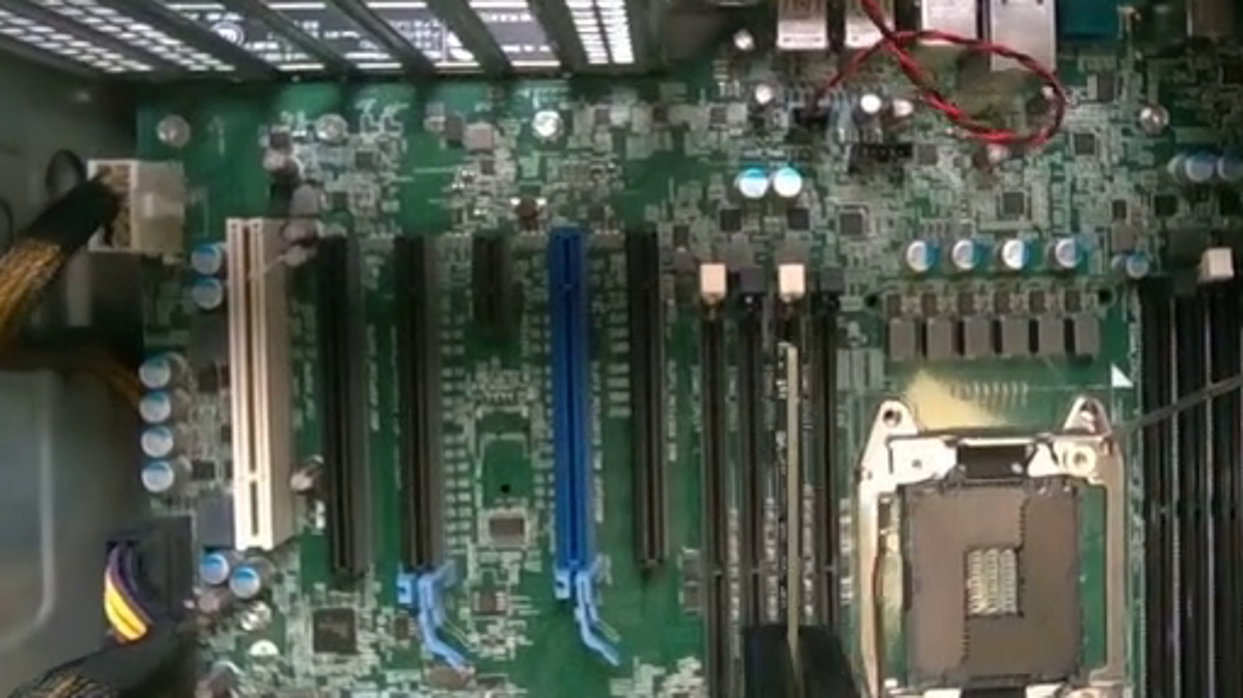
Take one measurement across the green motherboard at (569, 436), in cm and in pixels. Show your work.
True size ≈ 29.7 cm
Edges: (183, 477), (1242, 367)
Size in pixels = √((1242 - 183)² + (477 - 367)²) = 1065 px
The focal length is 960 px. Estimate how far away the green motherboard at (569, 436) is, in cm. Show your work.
Distance = focal length × true size / size in pixels = 960 × 29.7 / 1065 = 26.8 cm
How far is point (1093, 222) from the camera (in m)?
0.271
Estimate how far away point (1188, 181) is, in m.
0.269
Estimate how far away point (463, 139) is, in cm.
26.3
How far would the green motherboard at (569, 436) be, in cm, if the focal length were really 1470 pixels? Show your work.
Distance = focal length × true size / size in pixels = 1470 × 29.7 / 1065 = 41.0 cm
